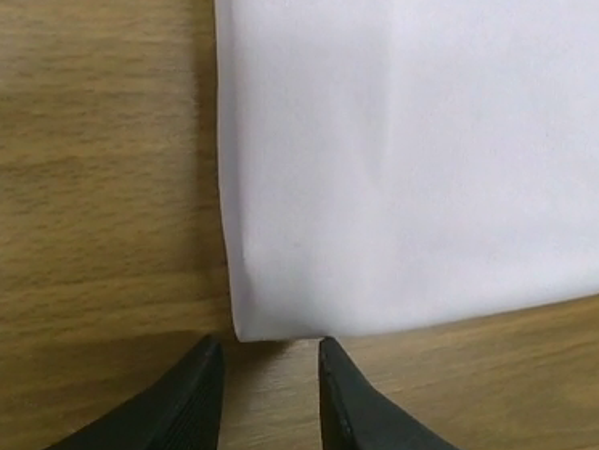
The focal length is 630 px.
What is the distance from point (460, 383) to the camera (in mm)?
180

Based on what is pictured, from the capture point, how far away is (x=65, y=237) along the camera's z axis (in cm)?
13.4

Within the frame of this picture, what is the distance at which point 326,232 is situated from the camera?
15.0cm

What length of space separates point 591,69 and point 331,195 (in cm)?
8.0

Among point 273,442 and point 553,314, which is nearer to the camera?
point 273,442

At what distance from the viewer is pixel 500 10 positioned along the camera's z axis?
160mm

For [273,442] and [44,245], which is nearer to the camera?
[44,245]

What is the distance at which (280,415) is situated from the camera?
16.0 cm

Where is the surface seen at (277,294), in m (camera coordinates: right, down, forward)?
(-0.005, 0.016, 0.145)

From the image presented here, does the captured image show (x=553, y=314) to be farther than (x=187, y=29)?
Yes

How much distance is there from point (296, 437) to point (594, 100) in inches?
4.72

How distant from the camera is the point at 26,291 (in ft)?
0.43

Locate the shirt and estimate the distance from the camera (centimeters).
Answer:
[498,89], 16.2 centimeters

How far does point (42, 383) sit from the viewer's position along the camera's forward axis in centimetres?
13.6

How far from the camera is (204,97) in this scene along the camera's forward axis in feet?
0.47

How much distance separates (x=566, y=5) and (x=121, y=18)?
0.365 feet

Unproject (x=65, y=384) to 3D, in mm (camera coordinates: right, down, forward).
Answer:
(-53, 36, 138)

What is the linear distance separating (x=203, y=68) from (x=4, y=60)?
40 mm
